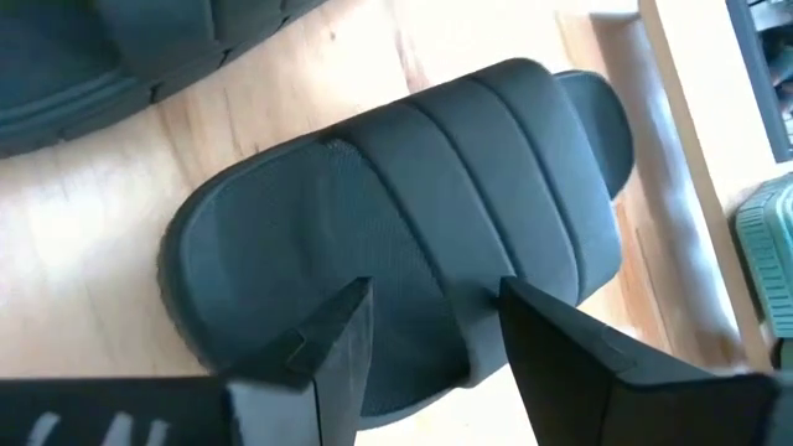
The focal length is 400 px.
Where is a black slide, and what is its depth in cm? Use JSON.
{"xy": [441, 196], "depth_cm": 11.7}
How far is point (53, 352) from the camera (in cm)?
9.3
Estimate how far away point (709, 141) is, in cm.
28.8
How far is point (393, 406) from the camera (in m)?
0.11
